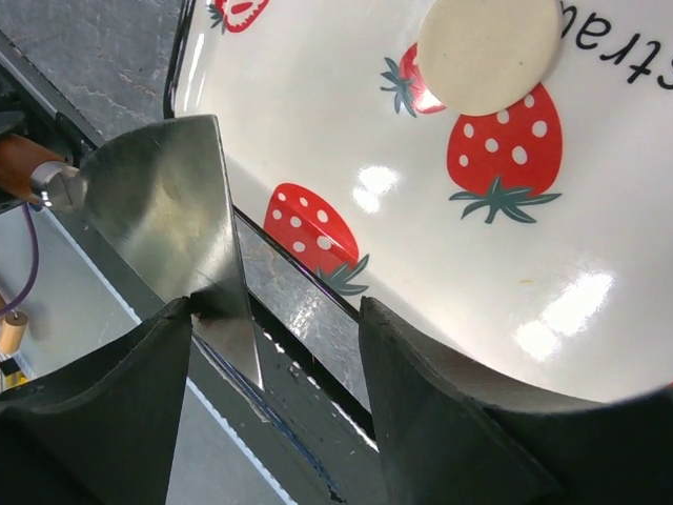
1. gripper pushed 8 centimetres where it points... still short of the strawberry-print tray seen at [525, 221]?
No.
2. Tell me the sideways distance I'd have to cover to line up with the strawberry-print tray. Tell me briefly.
10.6 centimetres to the right, roughly.
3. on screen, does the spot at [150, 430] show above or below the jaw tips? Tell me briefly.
The spot at [150, 430] appears below the jaw tips in the photo.
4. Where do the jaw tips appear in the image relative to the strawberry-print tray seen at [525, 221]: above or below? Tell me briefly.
In the image, the jaw tips are below the strawberry-print tray seen at [525, 221].
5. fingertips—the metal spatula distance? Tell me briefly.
5.0 centimetres, roughly.
